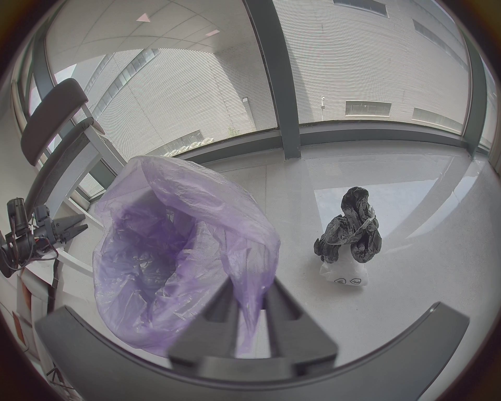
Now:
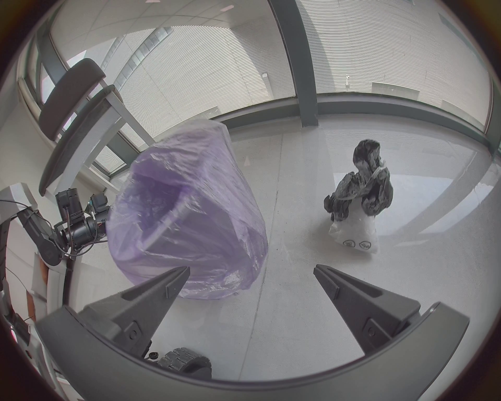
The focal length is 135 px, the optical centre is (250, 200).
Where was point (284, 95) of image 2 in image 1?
[266, 124]
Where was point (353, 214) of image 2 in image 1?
[342, 257]
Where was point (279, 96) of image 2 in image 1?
[260, 126]
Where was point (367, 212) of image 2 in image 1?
[356, 259]
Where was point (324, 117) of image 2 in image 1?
[306, 147]
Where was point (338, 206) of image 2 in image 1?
[327, 250]
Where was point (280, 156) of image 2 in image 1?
[265, 191]
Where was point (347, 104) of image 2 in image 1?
[328, 133]
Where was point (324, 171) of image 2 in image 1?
[310, 207]
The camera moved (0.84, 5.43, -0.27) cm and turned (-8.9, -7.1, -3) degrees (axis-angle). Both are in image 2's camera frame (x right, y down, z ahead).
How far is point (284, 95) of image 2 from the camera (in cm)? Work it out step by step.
In image 1: (266, 124)
Lens distortion: too large to triangulate
Depth ≈ 50.8 cm
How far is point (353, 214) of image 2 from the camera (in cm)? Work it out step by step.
In image 1: (342, 257)
Lens distortion: too large to triangulate
Depth ≈ 19.4 cm
